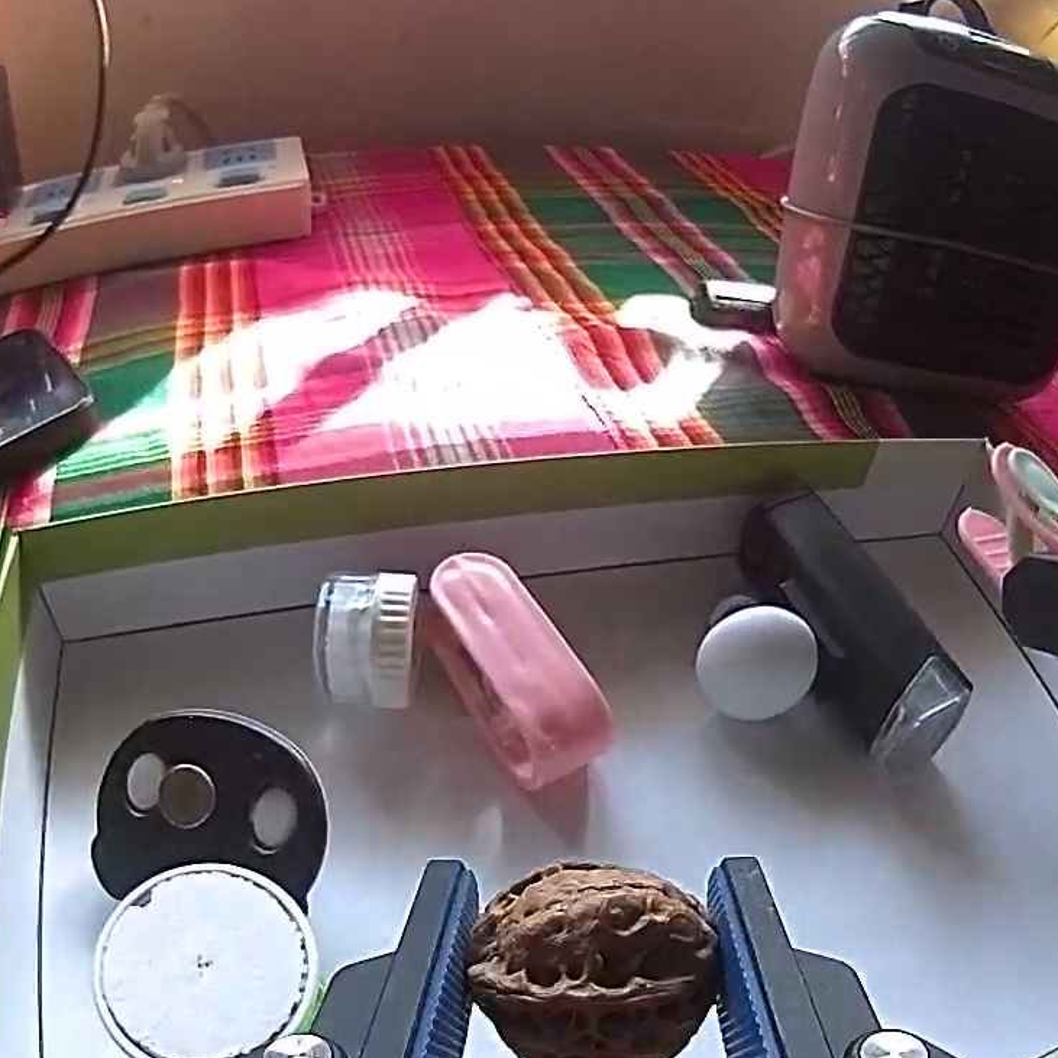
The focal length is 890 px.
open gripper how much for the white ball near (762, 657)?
2.6 cm
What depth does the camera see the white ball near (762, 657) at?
18.2 cm
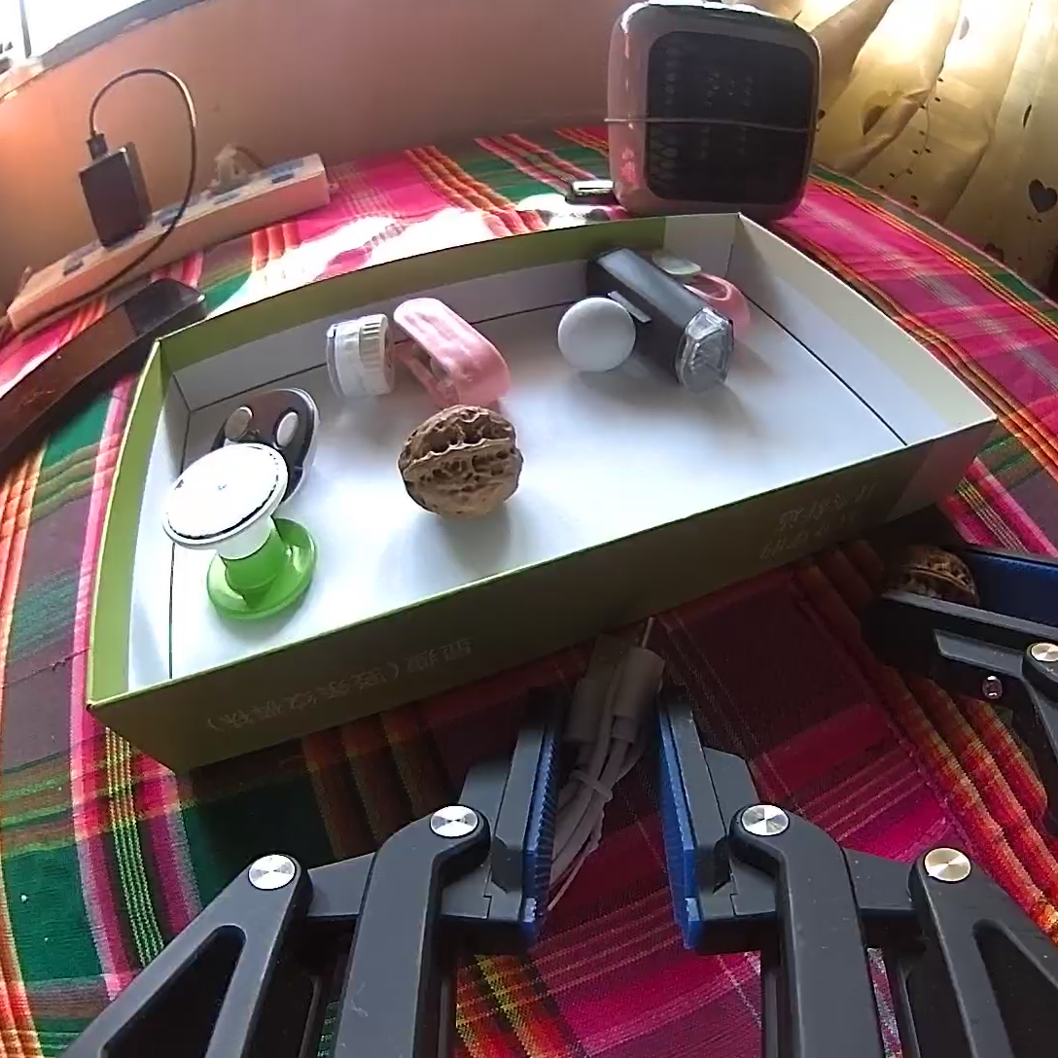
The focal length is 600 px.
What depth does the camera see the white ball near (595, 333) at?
19.0 cm
